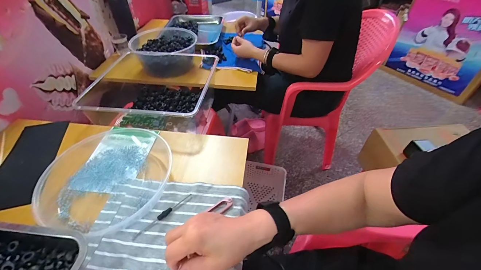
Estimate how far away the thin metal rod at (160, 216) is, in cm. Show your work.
Edge pixels: (133, 236), (192, 194)
Actual size: about 12.6 cm
Size in the image = sqrt((192 - 133)^2 + (236 - 194)^2) = 72 px
Focal length: about 230 px
Distance from the camera = focal length * actual size / size in the image = 230 * 12.6 / 72 = 40.2 cm
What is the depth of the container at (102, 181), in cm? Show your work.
Edge pixels: (34, 218), (170, 150)
Actual size: about 30.2 cm
Size in the image = sqrt((170 - 34)^2 + (218 - 150)^2) = 152 px
Distance from the camera = focal length * actual size / size in the image = 230 * 30.2 / 152 = 45.7 cm
